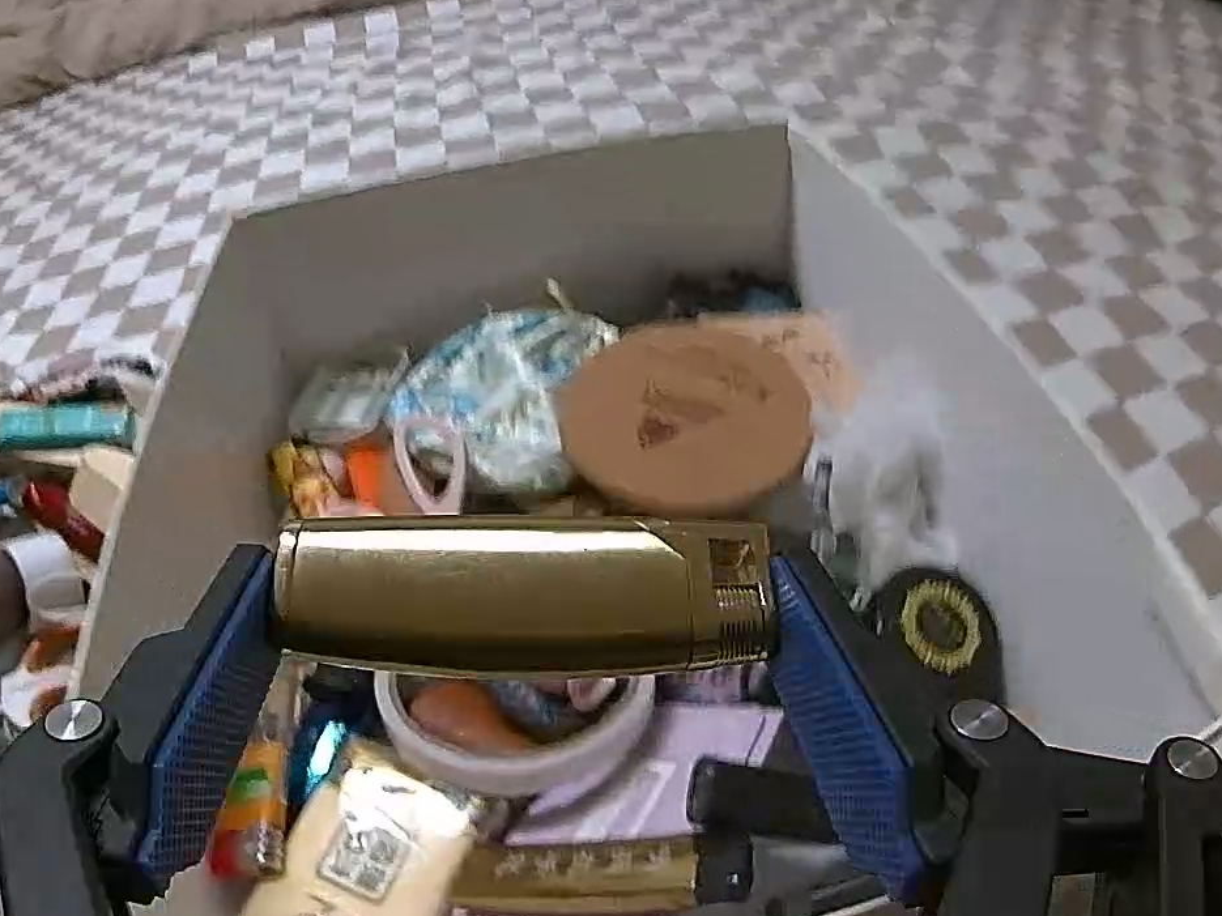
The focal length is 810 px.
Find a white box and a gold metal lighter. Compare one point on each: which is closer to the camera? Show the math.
White box: at (519, 233), depth: about 36.7 cm
Gold metal lighter: at (519, 591), depth: about 10.7 cm
Compare the depths: 10.7 < 36.7
Answer: gold metal lighter
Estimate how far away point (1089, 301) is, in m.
0.383
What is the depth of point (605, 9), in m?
0.853
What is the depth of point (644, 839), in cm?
17.8
